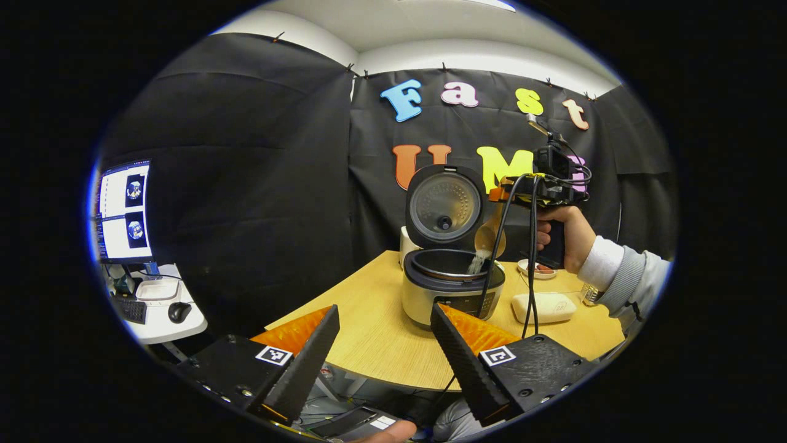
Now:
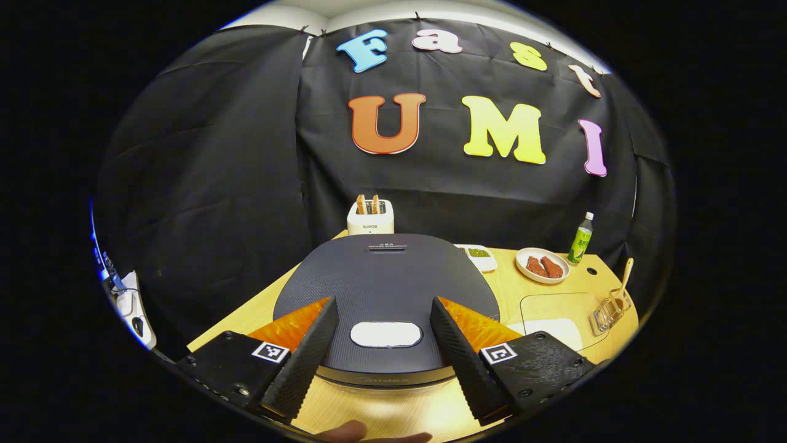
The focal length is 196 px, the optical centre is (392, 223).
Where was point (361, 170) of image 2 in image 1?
[402, 205]
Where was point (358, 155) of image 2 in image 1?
[400, 193]
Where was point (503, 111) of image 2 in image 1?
[506, 157]
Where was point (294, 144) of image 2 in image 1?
[346, 178]
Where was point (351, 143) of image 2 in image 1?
[395, 183]
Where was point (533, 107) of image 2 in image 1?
[528, 151]
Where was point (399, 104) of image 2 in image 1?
[431, 154]
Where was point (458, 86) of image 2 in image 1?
[474, 137]
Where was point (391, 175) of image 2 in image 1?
hidden
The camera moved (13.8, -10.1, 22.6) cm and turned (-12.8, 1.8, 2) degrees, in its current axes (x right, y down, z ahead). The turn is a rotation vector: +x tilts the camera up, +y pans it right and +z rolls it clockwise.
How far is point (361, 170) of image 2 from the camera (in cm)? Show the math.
Match in image 1: (402, 205)
Lens distortion: too large to triangulate
Depth by eye ≈ 78.6 cm
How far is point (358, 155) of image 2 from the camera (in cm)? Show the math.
Match in image 1: (400, 193)
Lens distortion: too large to triangulate
Depth by eye ≈ 76.6 cm
